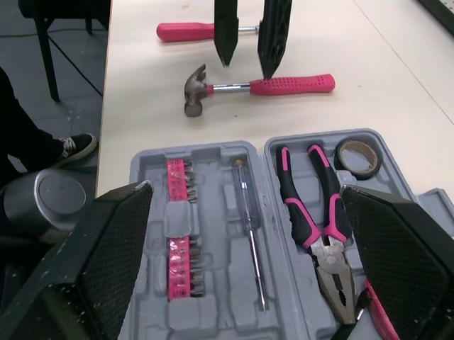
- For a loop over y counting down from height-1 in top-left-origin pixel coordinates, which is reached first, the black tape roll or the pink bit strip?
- The pink bit strip.
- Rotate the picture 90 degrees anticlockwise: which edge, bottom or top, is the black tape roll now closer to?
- Top.
